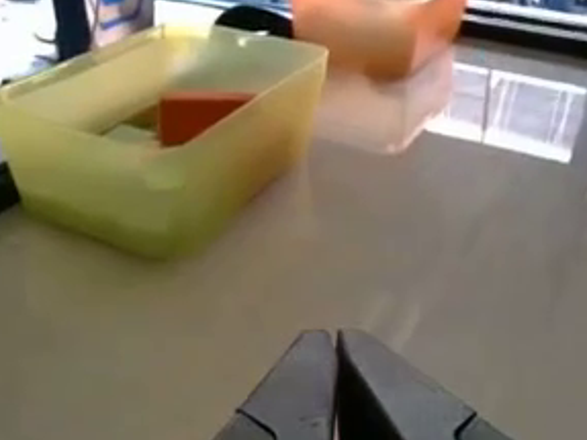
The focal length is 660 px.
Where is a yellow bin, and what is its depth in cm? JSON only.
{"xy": [146, 195], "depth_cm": 31.5}
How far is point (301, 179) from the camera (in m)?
0.421
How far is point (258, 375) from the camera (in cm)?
27.8
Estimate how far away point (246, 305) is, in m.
0.315
